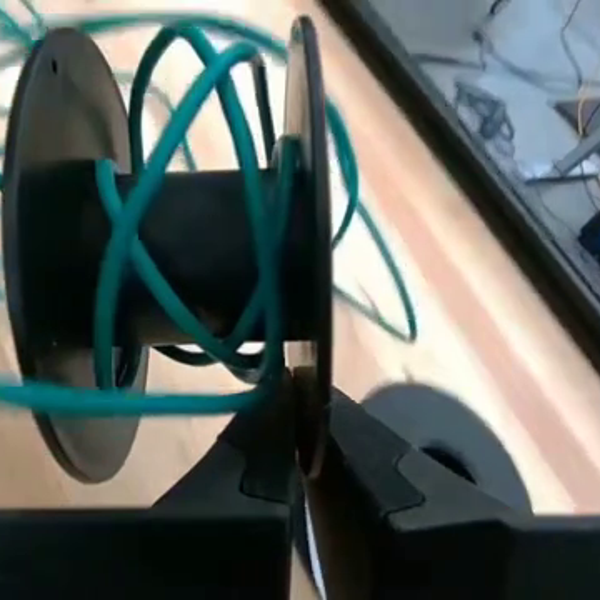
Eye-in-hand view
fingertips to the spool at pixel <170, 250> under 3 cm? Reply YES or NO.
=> NO
